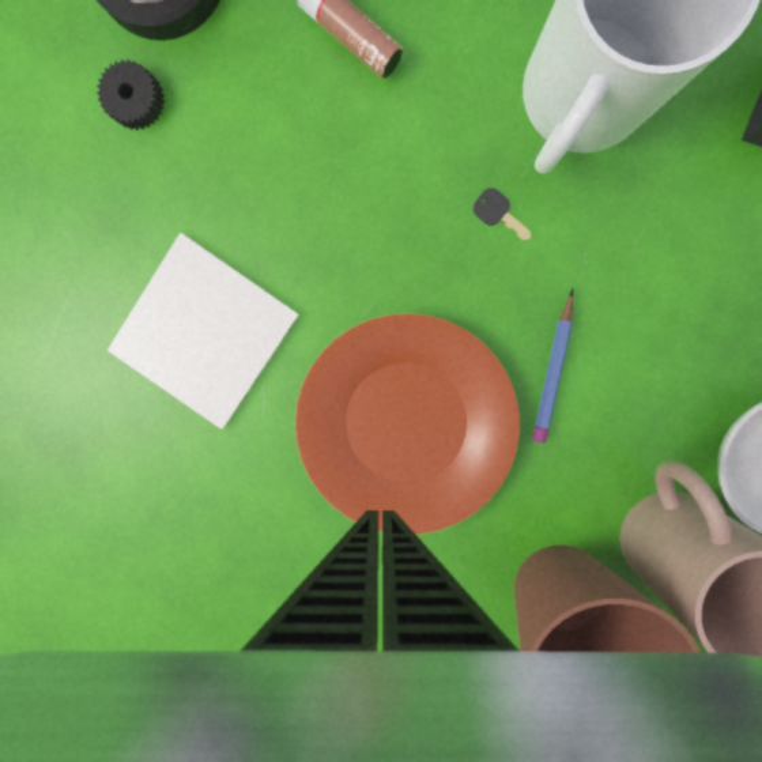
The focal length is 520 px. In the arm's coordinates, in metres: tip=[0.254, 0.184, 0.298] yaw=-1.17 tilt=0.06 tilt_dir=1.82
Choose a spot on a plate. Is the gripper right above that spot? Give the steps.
Plate: pixel (407, 422)
Where the gripper would land: (398, 415)
Gap right in the picture ≈ 0.007 m
Gap up in the picture ≈ -0.005 m
Picture right, in the arm's axes = (cos(yaw), sin(yaw)) = (cos(-1.17), sin(-1.17)) = (0.390, -0.921)
Picture up, in the arm's axes = (-sin(yaw), cos(yaw)) = (0.921, 0.390)
Move = gap right × picture right + gap up × picture up = 0.007 × (0.390, -0.921) + (-0.005) × (0.921, 0.390) = (-0.002, -0.008) m
Target = tip + move = (0.254, 0.184) + (-0.002, -0.008) = (0.252, 0.176) m
Distance to move = √((-0.002)² + (-0.008)²) = 0.008 m
Lined up (within 0.02 m)? 0.008 < 0.02, so yes
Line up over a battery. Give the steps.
Battery: pixel (355, 33)
Where the gripper would land: (398, 415)
Gap right in the picture ≈ -0.027 m
Gap up in the picture ≈ 0.238 m
Picture right, in the arm's axes = (cos(yaw), sin(yaw)) = (cos(-1.17), sin(-1.17)) = (0.390, -0.921)
Picture up, in the arm's axes = (-sin(yaw), cos(yaw)) = (0.921, 0.390)
Move = gap right × picture right + gap up × picture up = -0.027 × (0.390, -0.921) + 0.238 × (0.921, 0.390) = (0.209, 0.118) m
Target = tip + move = (0.254, 0.184) + (0.209, 0.118) = (0.463, 0.302) m
Distance to move = √(0.209² + 0.118²) = 0.240 m
Lined up already (within 0.02 m)? 0.240 ≥ 0.02, so no
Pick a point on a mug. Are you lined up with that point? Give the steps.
Mug: pixel (696, 558)
Where the gripper would land: (398, 415)
Gap right in the picture ≈ 0.161 m
Gap up in the picture ≈ -0.063 m
Picture right, in the arm's axes = (cos(yaw), sin(yaw)) = (cos(-1.17), sin(-1.17)) = (0.390, -0.921)
Picture up, in the arm's axes = (-sin(yaw), cos(yaw)) = (0.921, 0.390)
Move = gap right × picture right + gap up × picture up = 0.161 × (0.390, -0.921) + (-0.063) × (0.921, 0.390) = (0.005, -0.173) m
Target = tip + move = (0.254, 0.184) + (0.005, -0.173) = (0.259, 0.011) m
Distance to move = √(0.005² + (-0.173)²) = 0.173 m
Lined up (within 0.02 m)? 0.173 ≥ 0.02, so no
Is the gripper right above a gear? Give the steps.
Gear: pixel (123, 87)
Where the gripper would land: (398, 415)
Gap right in the picture ≈ -0.181 m
Gap up in the picture ≈ 0.214 m
Picture right, in the arm's axes = (cos(yaw), sin(yaw)) = (cos(-1.17), sin(-1.17)) = (0.390, -0.921)
Picture up, in the arm's axes = (-sin(yaw), cos(yaw)) = (0.921, 0.390)
Move = gap right × picture right + gap up × picture up = -0.181 × (0.390, -0.921) + 0.214 × (0.921, 0.390) = (0.127, 0.250) m
Target = tip + move = (0.254, 0.184) + (0.127, 0.250) = (0.381, 0.434) m
Distance to move = √(0.127² + 0.250²) = 0.280 m
Lined up (within 0.02 m)? 0.280 ≥ 0.02, so no
